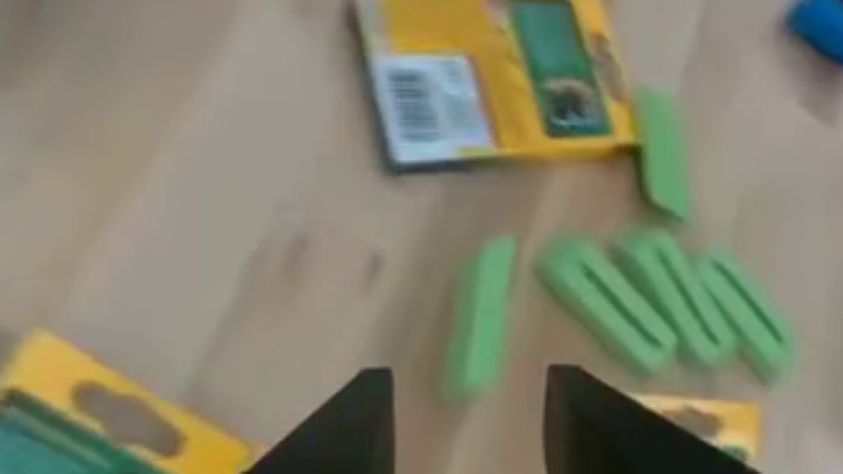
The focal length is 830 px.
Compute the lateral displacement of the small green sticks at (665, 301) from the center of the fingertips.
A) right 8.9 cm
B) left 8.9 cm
A
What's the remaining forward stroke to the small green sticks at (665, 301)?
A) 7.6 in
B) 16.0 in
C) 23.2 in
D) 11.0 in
A
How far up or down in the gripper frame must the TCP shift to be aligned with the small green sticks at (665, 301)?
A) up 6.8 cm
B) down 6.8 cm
B
